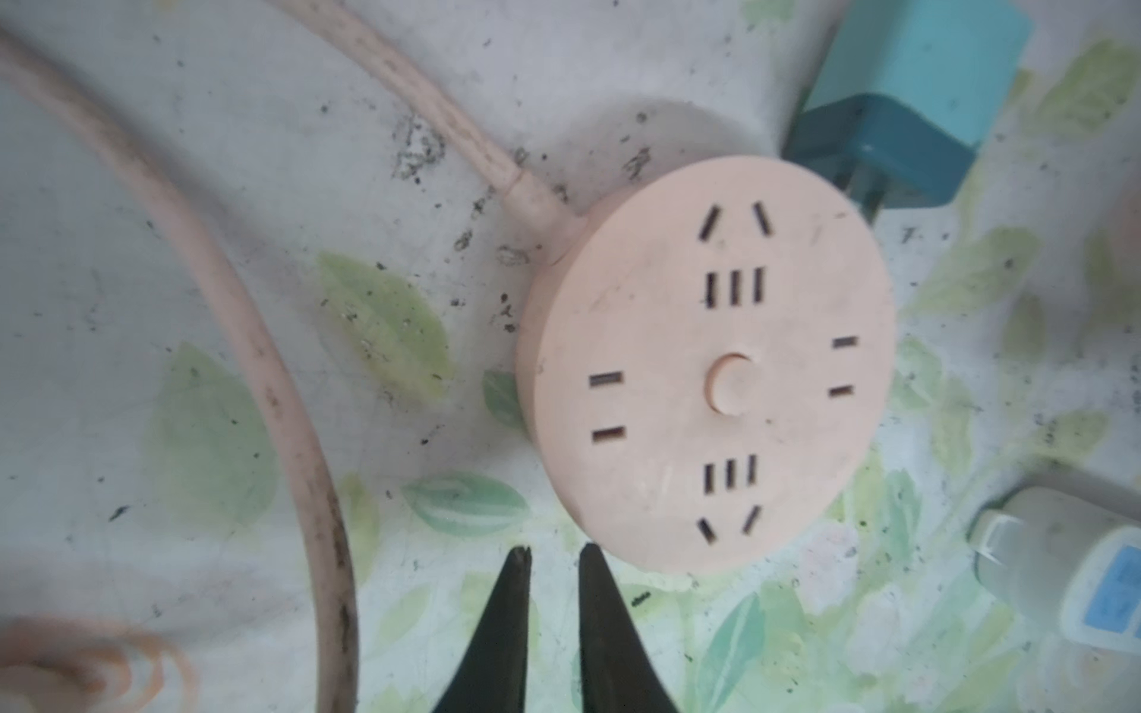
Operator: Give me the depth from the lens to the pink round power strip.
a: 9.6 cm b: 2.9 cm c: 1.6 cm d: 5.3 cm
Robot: a: 9.6 cm
